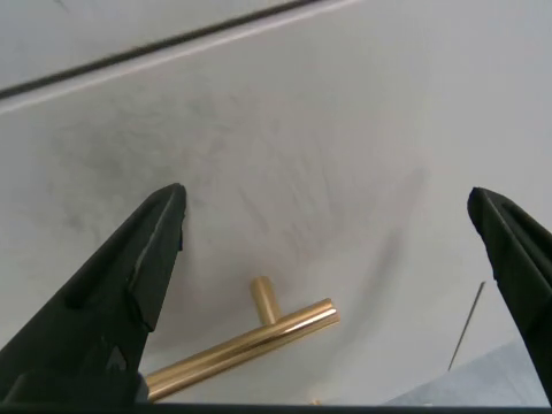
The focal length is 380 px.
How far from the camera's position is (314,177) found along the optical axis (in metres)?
0.177

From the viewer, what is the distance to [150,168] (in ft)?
0.479

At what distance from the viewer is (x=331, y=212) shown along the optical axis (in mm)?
196

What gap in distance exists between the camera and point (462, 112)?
18.1 centimetres

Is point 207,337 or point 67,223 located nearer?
point 67,223

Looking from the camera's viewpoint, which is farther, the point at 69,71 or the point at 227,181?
the point at 227,181

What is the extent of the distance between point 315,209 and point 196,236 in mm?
60

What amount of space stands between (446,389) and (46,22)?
0.619 meters

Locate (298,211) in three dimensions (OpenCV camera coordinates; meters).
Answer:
(0.011, 0.002, 0.187)

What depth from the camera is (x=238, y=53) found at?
132 millimetres

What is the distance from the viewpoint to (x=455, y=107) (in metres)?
0.178

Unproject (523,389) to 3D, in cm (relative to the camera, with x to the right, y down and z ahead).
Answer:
(35.5, 26.1, 51.5)

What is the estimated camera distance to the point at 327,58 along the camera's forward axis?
14.3cm

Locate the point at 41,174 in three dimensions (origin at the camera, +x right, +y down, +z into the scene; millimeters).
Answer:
(-80, -11, 135)

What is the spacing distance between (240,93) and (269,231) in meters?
0.073

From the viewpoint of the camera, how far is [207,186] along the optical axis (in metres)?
0.160

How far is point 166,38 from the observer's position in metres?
0.121

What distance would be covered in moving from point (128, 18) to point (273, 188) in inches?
3.39

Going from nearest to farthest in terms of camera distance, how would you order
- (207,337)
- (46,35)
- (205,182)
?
(46,35) < (205,182) < (207,337)

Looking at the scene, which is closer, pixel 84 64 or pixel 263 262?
pixel 84 64

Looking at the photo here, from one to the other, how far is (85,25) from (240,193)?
8.3cm

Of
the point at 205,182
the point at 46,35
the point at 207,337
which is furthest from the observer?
the point at 207,337

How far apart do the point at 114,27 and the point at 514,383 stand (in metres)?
0.643
